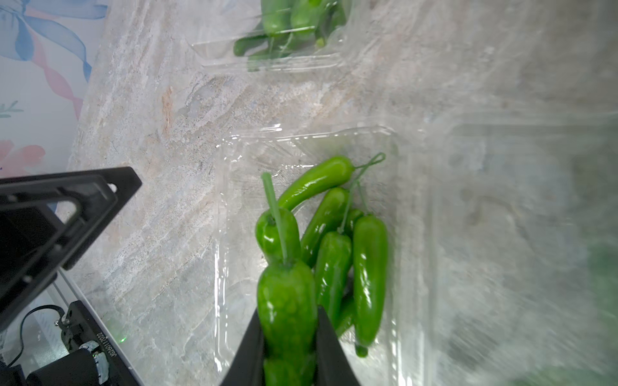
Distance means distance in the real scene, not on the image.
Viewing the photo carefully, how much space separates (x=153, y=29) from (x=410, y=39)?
1.033 feet

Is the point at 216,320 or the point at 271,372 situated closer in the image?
the point at 271,372

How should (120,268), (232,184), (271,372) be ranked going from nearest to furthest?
(271,372), (232,184), (120,268)

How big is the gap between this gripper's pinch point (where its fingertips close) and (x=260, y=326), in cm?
2.5

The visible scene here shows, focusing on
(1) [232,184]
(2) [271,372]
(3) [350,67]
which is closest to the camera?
(2) [271,372]

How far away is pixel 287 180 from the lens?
202 millimetres

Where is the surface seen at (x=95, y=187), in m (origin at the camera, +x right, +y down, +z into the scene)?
(-0.099, -0.002, 0.106)

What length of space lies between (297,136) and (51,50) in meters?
0.454

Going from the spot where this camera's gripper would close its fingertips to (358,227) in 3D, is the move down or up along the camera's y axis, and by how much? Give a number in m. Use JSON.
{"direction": "up", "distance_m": 0.029}

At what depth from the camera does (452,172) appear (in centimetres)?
15.3

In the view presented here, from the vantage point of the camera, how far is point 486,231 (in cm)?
14.5

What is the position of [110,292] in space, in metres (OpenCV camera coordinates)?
(-0.264, 0.131, 0.306)

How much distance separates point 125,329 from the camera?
0.290m

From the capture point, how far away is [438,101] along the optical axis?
0.158m

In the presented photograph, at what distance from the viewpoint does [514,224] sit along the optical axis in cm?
14.0

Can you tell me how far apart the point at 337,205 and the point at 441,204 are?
74mm

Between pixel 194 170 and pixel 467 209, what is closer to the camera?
pixel 467 209

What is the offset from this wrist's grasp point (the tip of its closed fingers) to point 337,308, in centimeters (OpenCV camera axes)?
(2.7, 2.4, 5.5)

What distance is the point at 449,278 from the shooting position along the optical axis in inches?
6.00

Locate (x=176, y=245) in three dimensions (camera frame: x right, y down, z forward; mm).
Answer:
(-143, 58, 256)

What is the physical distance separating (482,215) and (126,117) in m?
0.411

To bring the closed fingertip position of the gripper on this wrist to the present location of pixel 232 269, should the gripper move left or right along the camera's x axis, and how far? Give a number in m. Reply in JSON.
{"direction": "left", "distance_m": 0.068}

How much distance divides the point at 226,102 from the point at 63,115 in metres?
0.377

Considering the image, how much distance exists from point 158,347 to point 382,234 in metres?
0.297

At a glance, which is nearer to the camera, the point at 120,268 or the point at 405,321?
the point at 405,321

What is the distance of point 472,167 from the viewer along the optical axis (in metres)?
0.149

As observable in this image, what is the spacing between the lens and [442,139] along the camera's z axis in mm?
156
